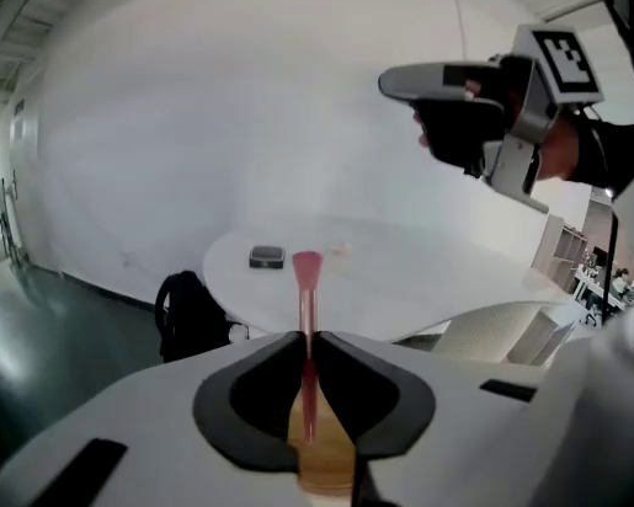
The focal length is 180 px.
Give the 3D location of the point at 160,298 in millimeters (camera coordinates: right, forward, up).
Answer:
(-692, 667, -212)

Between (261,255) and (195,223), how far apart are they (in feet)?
2.054

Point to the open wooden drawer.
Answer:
(324, 465)

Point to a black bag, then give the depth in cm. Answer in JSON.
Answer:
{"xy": [190, 313], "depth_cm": 68.5}

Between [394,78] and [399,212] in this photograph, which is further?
[399,212]

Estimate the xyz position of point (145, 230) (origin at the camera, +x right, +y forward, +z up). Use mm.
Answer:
(-890, 746, 106)

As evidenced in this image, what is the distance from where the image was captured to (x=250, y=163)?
25.64 inches

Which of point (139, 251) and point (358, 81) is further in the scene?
point (139, 251)

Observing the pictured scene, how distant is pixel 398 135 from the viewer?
0.610 metres

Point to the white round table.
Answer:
[437, 284]

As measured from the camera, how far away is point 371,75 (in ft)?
1.673

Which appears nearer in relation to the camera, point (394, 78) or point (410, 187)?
point (394, 78)

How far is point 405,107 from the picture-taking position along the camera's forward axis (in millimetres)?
558

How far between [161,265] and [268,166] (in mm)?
800

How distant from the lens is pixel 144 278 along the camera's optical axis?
873 millimetres

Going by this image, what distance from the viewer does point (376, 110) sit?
570mm

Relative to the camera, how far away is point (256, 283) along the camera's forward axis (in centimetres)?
29.5

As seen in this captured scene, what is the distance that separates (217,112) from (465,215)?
116.2 centimetres

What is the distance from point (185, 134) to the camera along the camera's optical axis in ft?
1.891

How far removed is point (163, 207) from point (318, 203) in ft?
2.405
